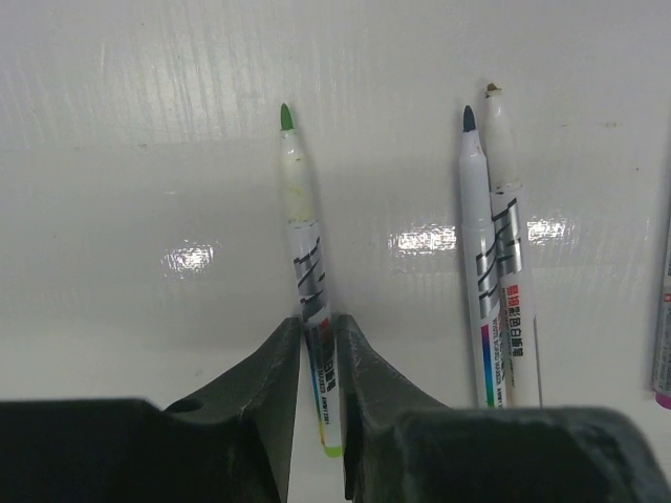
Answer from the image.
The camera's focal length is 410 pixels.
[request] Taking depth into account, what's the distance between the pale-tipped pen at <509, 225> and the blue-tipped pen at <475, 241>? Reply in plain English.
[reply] Around 11 millimeters, point to point.
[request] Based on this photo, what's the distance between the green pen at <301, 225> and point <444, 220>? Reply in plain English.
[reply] About 46 millimeters, straight-line.
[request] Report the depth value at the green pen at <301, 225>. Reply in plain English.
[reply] It's 127 millimeters away.
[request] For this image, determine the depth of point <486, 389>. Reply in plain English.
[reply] The depth is 153 millimeters.
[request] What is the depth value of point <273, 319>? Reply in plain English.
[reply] Its depth is about 148 millimeters.
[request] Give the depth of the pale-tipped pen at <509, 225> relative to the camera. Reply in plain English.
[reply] Roughly 130 millimeters from the viewpoint.
